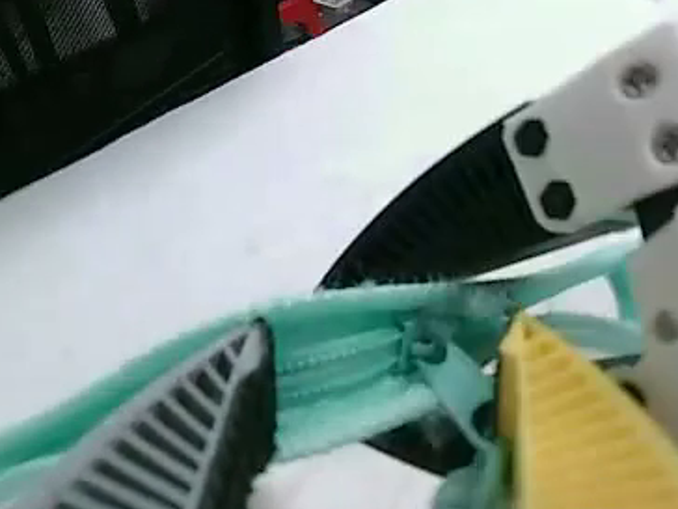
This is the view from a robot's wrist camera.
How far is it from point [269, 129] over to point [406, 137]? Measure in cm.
9.0 cm
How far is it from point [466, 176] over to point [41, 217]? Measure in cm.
36.3 cm
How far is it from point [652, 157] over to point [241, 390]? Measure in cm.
8.7 cm
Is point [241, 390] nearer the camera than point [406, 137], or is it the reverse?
point [241, 390]
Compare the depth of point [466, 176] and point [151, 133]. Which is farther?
point [151, 133]
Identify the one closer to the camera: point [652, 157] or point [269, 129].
point [652, 157]
